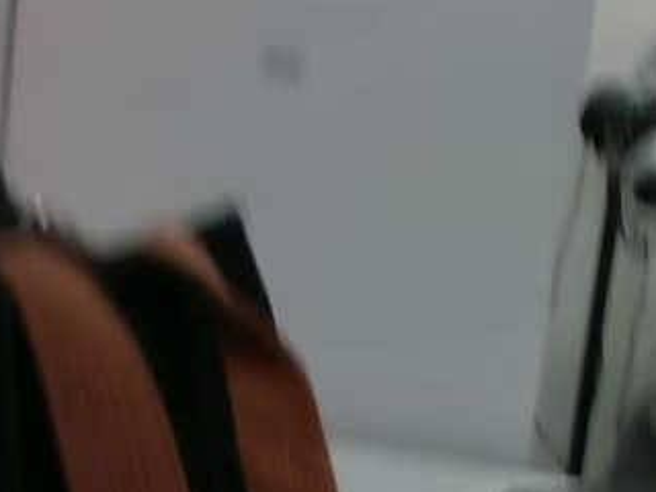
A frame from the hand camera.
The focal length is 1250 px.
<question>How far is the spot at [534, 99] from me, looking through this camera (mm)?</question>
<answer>Approx. 818 mm.</answer>
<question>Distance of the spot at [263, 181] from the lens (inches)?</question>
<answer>Approx. 33.9 in.</answer>
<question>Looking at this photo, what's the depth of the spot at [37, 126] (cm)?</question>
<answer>Approx. 89.0 cm.</answer>
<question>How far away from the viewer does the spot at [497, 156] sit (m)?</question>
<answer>Approx. 0.826 m.</answer>
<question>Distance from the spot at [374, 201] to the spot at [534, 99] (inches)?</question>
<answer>Approx. 5.0 in.</answer>
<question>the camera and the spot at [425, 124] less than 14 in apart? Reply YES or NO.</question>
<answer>NO.</answer>
